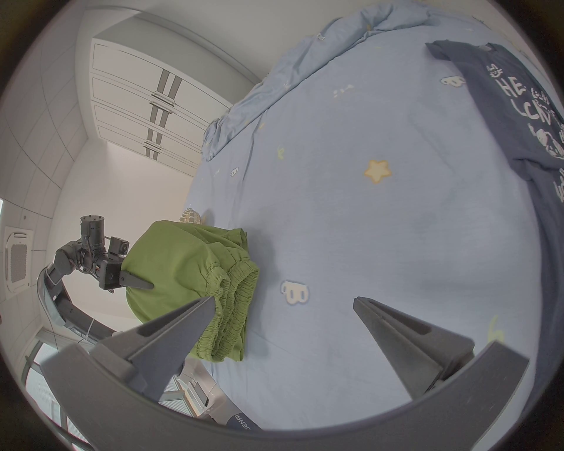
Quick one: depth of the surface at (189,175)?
approx. 212.2 cm
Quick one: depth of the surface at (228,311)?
approx. 21.9 cm
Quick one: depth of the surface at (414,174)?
approx. 13.4 cm
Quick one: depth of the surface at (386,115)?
approx. 17.2 cm
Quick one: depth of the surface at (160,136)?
approx. 127.8 cm
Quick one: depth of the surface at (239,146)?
approx. 56.1 cm
